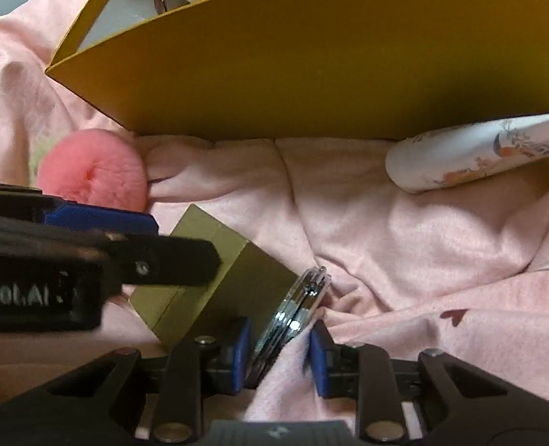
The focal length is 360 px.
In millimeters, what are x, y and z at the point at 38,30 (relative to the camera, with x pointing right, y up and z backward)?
(-206, 172, -234)

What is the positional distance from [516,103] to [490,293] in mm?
85

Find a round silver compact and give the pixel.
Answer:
(294,315)

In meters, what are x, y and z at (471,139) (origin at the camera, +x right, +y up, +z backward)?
(0.078, 0.034, -0.126)

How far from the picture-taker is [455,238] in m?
0.15

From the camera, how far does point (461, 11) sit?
0.321ft

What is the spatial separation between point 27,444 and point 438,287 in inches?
6.25

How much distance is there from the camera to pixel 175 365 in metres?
0.08

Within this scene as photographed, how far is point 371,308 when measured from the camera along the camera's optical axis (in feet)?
0.56

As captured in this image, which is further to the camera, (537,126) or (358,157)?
(358,157)

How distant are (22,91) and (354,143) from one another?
0.26 metres

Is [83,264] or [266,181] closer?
[83,264]

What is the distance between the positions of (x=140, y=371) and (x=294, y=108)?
15.4cm

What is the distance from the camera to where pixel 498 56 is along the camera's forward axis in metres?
0.11

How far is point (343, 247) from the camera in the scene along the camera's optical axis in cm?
18.9

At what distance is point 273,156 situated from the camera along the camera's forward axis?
0.734 ft

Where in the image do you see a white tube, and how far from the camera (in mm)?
[499, 149], 117 mm

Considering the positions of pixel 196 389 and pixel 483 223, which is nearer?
pixel 196 389

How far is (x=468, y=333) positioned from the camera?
0.10 metres
